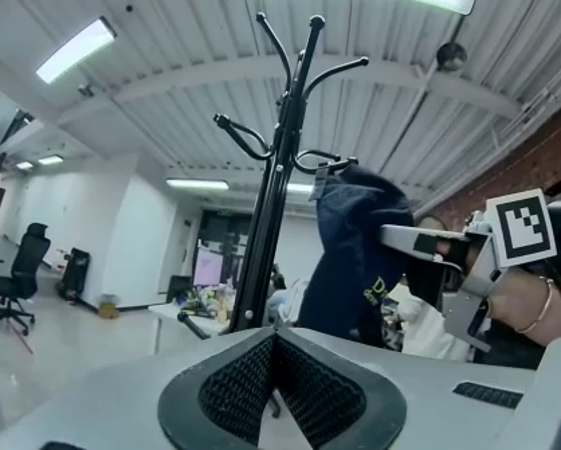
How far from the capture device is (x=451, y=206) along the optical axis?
2376 millimetres

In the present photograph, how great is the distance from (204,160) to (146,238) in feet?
6.128

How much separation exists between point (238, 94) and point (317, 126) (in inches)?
38.48

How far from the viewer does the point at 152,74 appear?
1633 mm

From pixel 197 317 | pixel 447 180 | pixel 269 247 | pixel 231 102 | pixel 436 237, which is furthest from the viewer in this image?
pixel 447 180

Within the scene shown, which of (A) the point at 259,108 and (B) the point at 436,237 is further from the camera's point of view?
(A) the point at 259,108

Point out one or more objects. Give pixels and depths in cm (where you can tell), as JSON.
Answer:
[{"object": "cap", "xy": [353, 249]}, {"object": "rack", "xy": [273, 210], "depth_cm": 32.3}]

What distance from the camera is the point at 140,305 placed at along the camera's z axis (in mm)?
3295

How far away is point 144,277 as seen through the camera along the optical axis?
3410mm

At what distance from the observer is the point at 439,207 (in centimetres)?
266.7

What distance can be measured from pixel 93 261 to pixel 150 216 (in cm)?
133.4

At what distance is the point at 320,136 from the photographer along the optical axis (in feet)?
7.984

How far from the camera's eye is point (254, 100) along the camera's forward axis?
1993mm

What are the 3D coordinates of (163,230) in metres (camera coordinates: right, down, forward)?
(-2.472, 0.105, 3.884)

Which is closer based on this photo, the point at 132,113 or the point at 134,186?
the point at 132,113

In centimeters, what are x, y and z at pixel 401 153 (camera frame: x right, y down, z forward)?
(163.7, -96.1, 244.7)

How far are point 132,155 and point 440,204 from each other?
517.0 cm

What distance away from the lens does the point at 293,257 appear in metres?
4.504
